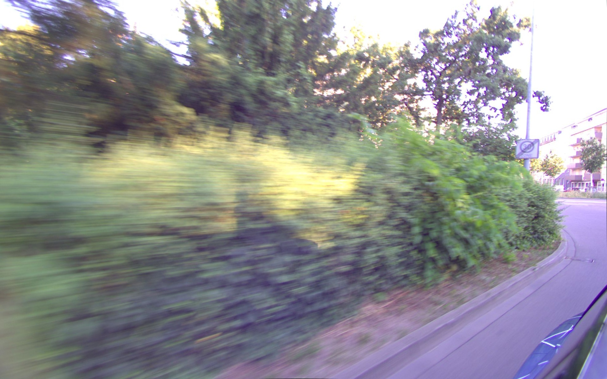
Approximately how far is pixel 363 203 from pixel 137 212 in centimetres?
229

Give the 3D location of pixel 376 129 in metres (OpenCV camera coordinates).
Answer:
(1.22, -0.86, 4.98)

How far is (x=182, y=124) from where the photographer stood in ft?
17.9

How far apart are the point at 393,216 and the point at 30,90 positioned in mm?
4805

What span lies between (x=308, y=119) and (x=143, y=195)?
5636 mm

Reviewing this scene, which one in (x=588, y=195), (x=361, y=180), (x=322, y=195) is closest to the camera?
(x=322, y=195)

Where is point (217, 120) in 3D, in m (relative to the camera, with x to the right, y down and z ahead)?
(-1.50, -1.14, 5.70)

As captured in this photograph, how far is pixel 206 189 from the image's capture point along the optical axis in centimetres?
218

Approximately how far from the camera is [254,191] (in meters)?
2.45

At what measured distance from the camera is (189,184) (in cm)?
234

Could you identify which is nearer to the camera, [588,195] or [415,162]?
[415,162]

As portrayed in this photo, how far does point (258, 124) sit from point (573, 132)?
10109cm

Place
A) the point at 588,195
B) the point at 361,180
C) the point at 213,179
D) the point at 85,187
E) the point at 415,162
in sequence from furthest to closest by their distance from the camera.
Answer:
1. the point at 588,195
2. the point at 415,162
3. the point at 361,180
4. the point at 213,179
5. the point at 85,187

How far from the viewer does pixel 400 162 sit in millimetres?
4121

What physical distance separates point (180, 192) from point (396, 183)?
259 cm

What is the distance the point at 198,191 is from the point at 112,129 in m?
4.93

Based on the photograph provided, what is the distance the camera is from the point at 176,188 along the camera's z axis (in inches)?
82.1

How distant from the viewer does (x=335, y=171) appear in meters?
3.72

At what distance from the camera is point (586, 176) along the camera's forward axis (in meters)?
71.2

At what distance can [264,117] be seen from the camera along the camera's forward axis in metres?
6.06

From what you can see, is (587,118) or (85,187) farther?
(587,118)

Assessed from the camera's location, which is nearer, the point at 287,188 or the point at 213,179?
the point at 213,179

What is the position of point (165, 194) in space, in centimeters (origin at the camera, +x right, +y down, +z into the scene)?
(-88, 5, 207)
